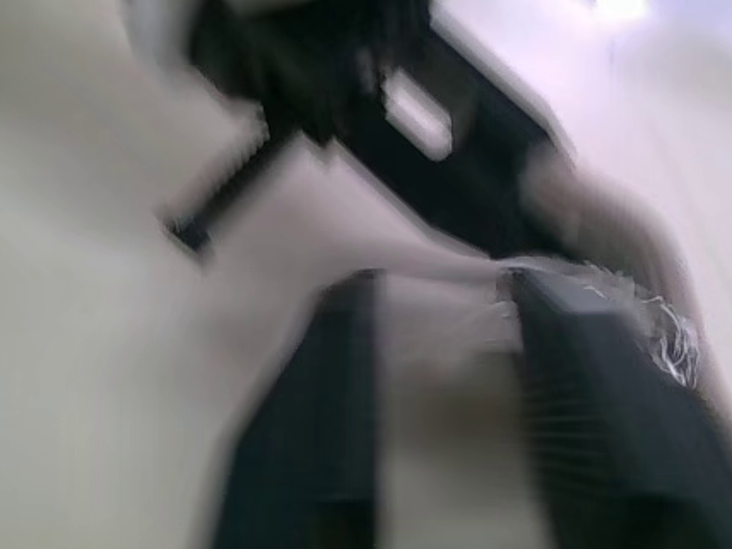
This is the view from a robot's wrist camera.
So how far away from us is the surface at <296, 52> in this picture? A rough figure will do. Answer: 12 centimeters
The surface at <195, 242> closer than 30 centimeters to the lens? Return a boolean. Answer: True
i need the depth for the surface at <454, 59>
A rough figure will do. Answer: 13 centimeters
